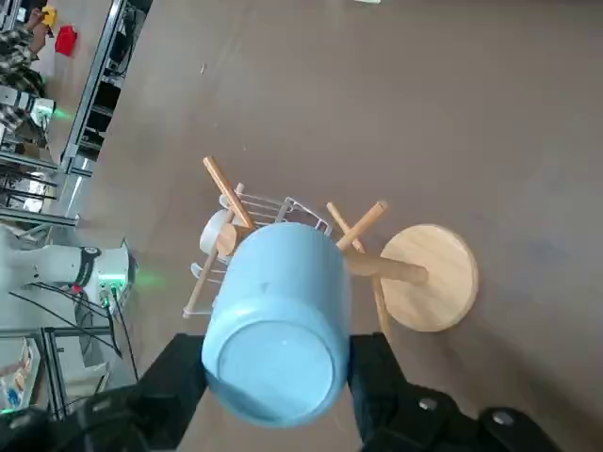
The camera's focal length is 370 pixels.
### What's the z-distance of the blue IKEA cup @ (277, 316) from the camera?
11.5 centimetres

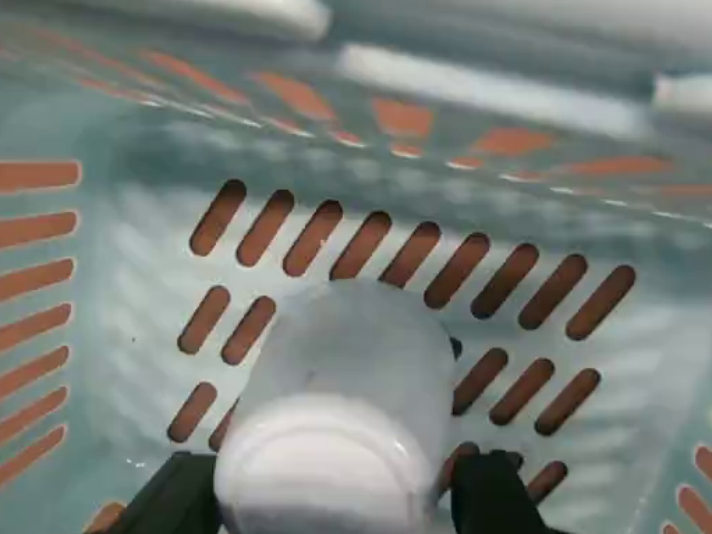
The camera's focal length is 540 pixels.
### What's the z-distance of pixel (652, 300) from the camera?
19.2 centimetres

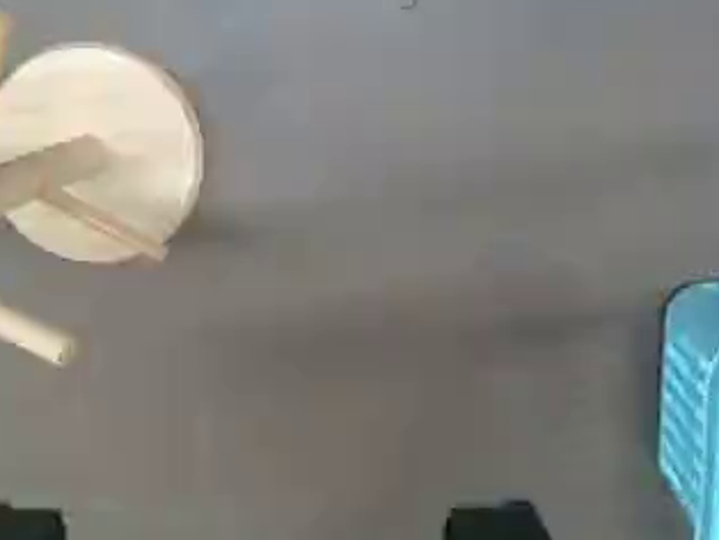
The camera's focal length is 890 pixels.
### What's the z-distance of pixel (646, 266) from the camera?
62.8 centimetres

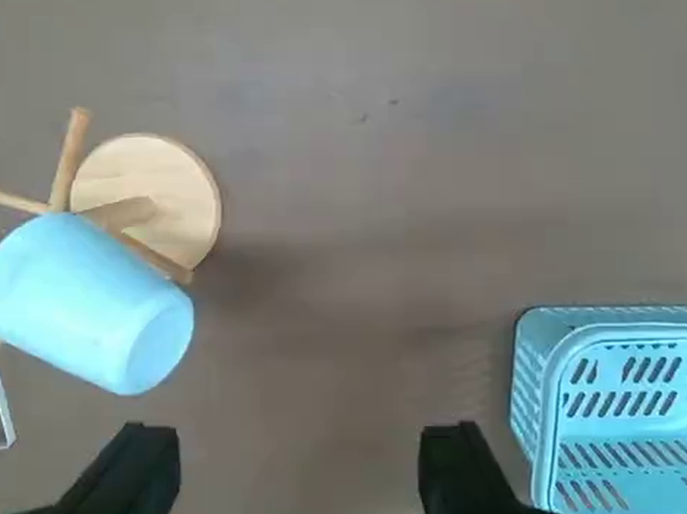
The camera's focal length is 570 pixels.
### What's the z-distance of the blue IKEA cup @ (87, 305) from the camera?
26.5 centimetres

